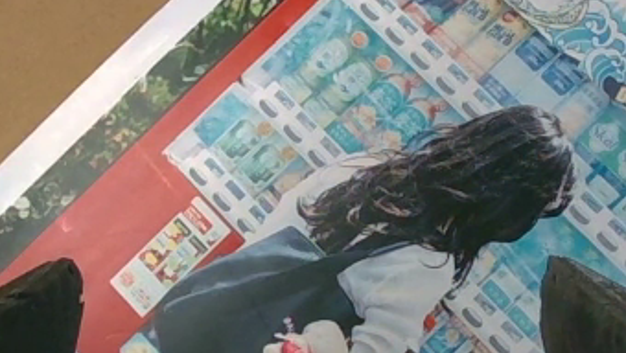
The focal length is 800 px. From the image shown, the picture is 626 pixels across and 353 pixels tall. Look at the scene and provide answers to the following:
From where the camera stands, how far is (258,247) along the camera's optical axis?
0.273 m

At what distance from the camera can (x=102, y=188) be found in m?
0.283

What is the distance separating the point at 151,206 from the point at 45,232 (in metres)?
0.040

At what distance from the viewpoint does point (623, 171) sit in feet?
0.858

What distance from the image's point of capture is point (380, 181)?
271mm

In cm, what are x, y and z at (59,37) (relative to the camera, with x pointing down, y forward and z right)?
(-5.1, 29.3, -9.3)

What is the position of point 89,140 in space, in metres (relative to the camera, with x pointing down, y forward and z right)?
(-0.013, 0.286, -0.080)

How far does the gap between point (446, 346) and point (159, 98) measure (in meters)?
0.132

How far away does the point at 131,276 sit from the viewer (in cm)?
27.7

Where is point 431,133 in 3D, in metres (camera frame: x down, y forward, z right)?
(-0.015, 0.271, 0.040)

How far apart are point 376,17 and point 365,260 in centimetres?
8.5

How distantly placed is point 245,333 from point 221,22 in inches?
4.34

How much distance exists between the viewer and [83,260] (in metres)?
0.280

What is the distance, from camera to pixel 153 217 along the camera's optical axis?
279 mm

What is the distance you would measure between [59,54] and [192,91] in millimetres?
53

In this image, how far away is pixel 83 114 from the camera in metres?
0.287

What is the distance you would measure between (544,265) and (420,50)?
0.275 ft

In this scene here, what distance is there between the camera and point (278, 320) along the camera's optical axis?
0.268 meters
